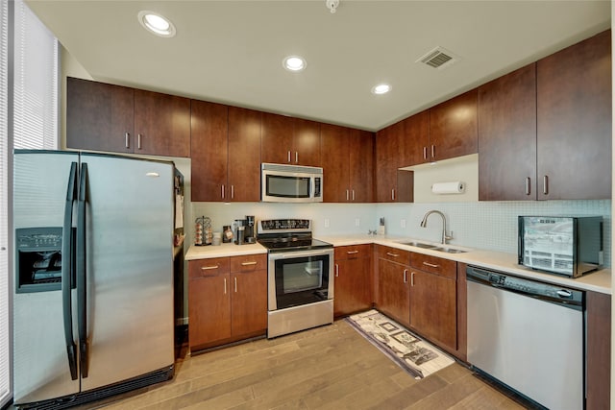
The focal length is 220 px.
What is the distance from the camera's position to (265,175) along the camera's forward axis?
8.39 feet

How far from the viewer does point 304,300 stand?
2.44 metres

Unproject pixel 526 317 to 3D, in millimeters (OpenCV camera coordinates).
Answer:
(1522, 783, 1523)

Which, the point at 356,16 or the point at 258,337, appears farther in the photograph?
the point at 258,337

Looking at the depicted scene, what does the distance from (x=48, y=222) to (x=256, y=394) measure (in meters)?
1.86

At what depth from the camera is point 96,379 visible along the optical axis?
5.05 ft

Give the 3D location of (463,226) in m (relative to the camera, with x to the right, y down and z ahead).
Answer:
(1.79, 0.24, 2.51)

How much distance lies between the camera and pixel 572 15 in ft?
4.18

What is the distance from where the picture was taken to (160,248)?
172 cm

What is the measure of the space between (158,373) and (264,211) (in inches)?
71.5

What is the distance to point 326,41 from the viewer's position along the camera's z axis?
4.80 feet

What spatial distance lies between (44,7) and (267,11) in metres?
1.23

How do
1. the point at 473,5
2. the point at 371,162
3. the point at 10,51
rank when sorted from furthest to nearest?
the point at 371,162 → the point at 10,51 → the point at 473,5

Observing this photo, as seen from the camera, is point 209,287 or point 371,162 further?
point 371,162

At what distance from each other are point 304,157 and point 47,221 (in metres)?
2.26

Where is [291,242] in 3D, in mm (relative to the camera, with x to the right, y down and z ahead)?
(-197, 465, 2715)

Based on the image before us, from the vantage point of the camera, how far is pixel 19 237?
1.38 m

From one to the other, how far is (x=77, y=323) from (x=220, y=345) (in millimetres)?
1151

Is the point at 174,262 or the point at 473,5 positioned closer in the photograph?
the point at 473,5

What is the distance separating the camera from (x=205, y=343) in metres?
2.07

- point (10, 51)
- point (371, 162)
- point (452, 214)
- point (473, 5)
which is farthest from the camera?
point (371, 162)

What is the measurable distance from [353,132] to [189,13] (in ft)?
7.54

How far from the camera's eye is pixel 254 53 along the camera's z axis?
62.6 inches
